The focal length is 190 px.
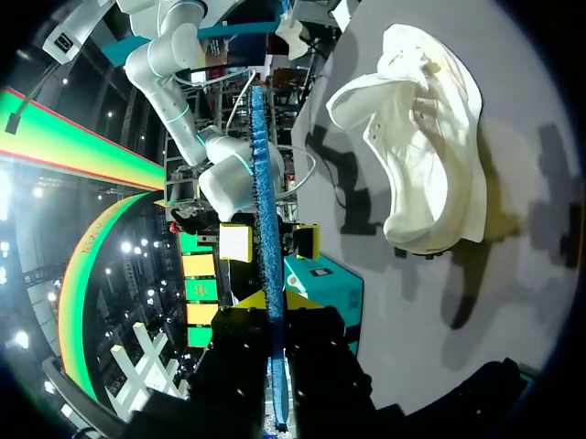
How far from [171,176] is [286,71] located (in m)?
2.278

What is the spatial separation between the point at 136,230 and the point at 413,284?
20.296 feet

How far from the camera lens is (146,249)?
4.779m

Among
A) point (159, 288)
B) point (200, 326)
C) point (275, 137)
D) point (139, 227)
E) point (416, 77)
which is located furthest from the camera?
point (200, 326)

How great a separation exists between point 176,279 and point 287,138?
6066mm

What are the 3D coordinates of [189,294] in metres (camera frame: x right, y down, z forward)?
(-3.490, 2.689, 5.937)

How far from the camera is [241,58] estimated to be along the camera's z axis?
3.824 meters

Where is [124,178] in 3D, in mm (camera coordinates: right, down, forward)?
(-3969, -981, 3416)

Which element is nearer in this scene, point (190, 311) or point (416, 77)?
point (416, 77)

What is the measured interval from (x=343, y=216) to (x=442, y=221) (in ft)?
1.245

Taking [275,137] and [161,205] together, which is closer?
[275,137]

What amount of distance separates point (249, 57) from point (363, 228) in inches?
223.04

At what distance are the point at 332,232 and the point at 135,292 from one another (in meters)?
5.971

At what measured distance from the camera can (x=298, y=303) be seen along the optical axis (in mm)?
89

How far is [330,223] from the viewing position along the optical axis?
59.6cm

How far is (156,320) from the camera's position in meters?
4.452

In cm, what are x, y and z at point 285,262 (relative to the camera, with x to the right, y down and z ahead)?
(-0.5, 14.5, 64.4)

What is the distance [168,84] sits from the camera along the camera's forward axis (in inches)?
13.33

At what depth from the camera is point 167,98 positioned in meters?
0.369

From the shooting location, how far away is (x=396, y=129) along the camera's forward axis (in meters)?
0.178

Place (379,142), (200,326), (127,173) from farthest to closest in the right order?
(200,326) > (127,173) > (379,142)

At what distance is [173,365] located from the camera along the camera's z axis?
4149mm

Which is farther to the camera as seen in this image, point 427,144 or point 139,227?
point 139,227
